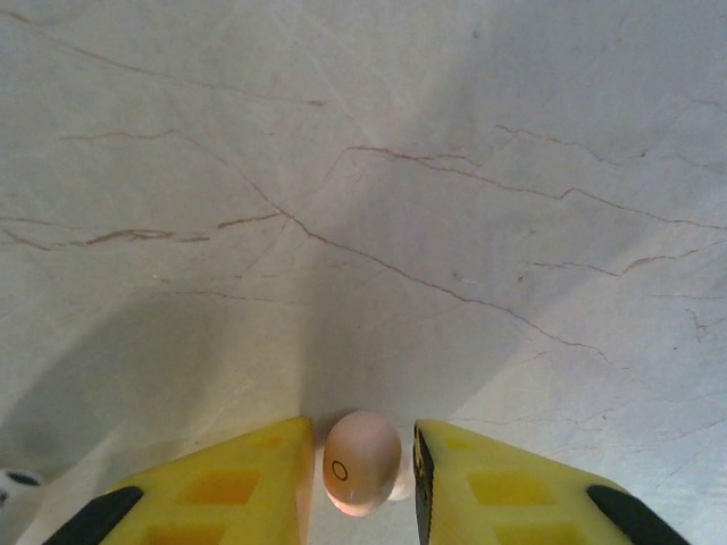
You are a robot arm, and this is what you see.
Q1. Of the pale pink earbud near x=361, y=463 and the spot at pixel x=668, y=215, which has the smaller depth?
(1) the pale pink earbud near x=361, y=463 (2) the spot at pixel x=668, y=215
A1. 1

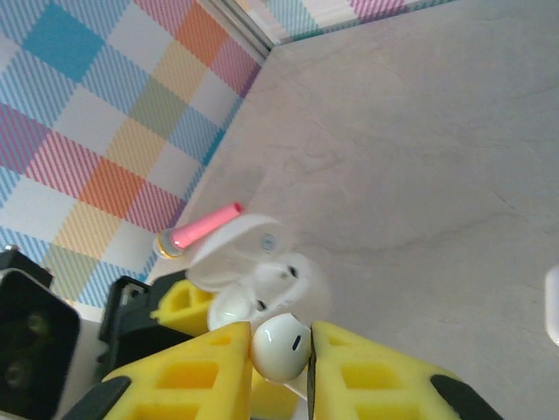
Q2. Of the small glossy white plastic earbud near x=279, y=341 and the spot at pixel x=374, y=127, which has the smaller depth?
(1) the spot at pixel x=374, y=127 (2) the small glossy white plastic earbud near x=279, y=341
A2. 2

